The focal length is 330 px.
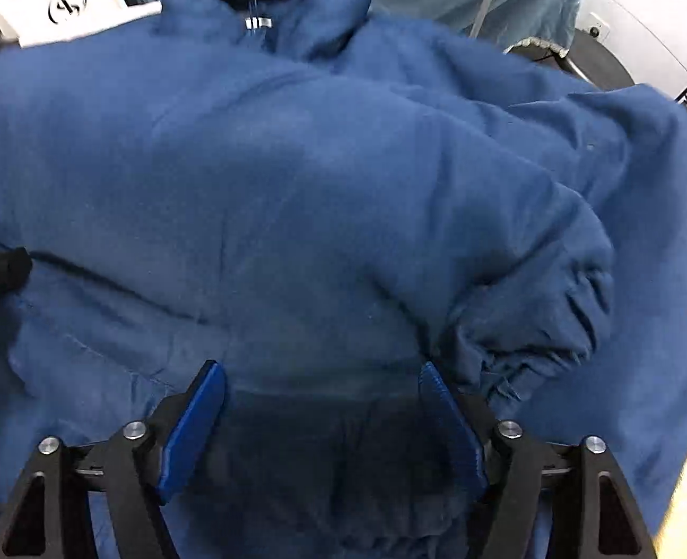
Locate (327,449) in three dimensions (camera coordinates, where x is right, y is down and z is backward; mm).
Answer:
(-5, 66, -114)

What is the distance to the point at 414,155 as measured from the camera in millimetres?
103

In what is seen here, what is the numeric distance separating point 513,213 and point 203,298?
11.7 centimetres

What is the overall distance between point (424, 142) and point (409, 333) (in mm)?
69

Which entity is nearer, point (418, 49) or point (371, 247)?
point (371, 247)

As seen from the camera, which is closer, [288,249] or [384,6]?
[288,249]

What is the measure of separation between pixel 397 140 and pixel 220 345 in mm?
100

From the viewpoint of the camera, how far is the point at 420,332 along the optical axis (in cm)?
11.9

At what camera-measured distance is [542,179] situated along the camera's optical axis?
94 millimetres

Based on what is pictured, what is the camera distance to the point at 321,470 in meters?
0.111

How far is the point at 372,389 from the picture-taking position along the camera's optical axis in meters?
0.122

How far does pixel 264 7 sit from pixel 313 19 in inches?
3.13

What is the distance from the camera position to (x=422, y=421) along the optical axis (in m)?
0.119

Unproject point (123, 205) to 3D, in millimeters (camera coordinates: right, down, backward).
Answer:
(-86, -30, -106)

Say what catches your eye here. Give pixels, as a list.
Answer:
- elastic cuff (549, 315)

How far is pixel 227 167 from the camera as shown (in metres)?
0.104

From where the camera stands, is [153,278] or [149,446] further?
[153,278]

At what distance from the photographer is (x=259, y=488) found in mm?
106
